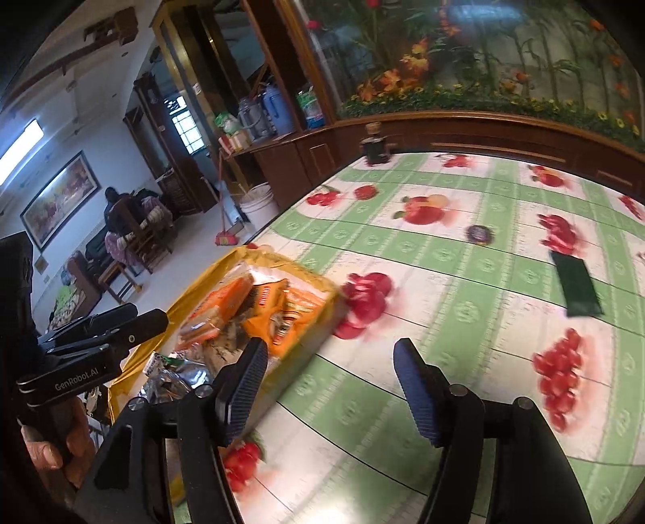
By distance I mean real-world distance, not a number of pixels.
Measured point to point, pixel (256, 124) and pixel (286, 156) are 0.345 m apart.
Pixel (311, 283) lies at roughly 0.257 m from the camera.
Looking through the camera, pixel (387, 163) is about 0.494 m away.
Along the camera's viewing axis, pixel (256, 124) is 1.362 m out.
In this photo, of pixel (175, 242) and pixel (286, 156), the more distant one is pixel (175, 242).
